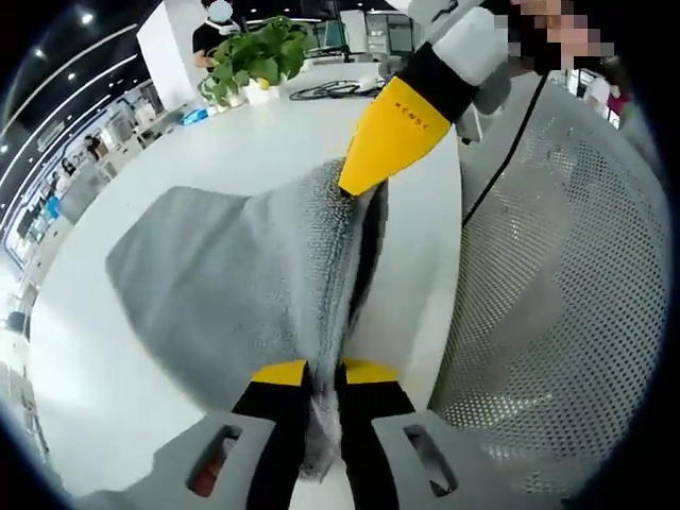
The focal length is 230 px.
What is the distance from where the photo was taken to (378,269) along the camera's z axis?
0.563ft

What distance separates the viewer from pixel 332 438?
0.095m

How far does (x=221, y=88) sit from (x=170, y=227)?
556mm

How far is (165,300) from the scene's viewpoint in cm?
17.0

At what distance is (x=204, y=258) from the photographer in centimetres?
19.6

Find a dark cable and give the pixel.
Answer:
[329, 92]

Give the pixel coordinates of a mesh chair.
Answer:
[542,319]

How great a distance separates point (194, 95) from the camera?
2003 millimetres

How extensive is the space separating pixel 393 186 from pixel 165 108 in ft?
13.680

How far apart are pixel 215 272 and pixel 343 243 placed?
0.465 feet

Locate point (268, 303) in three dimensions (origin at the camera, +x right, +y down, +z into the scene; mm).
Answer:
(-46, 33, 156)

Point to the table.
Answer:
(138,404)

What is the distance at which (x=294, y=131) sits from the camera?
354mm

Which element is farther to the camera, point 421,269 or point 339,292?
point 421,269

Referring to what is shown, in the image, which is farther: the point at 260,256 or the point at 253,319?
the point at 260,256

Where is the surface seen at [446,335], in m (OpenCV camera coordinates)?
(0.079, 0.053, 0.134)

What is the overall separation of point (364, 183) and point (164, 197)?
1.086 feet

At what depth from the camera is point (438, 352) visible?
0.420 ft

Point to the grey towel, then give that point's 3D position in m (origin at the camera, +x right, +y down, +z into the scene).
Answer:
(234, 276), at (-0.082, 0.016, 0.177)

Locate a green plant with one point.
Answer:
[260,48]

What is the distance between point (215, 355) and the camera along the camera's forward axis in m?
0.137

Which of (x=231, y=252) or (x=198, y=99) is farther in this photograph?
(x=198, y=99)
